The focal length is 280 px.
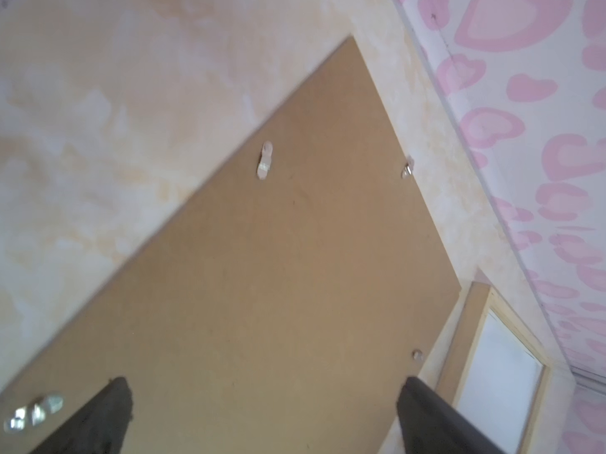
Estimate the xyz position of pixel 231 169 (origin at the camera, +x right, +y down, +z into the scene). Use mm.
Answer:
(-47, -34, 175)

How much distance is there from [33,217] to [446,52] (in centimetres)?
37.0

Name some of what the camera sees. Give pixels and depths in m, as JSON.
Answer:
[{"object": "brown board", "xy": [263, 265], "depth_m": 0.194}]

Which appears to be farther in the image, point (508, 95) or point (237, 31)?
point (508, 95)

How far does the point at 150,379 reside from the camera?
0.152m

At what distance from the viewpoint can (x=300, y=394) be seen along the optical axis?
22.7cm

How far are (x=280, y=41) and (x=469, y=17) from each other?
0.194 m

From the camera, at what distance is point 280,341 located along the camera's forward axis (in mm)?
209

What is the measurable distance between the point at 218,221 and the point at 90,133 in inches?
3.12

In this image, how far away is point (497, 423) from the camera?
496 millimetres

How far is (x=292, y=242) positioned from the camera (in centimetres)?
20.9

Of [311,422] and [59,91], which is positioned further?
[311,422]

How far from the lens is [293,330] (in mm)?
216

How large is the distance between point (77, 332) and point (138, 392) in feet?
0.159

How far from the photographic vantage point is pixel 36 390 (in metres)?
0.118

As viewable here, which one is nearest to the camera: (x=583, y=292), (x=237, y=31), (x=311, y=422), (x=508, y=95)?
(x=237, y=31)

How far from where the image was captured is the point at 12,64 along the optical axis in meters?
0.107

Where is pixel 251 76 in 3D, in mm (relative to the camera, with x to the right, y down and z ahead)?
(-35, -91, 180)
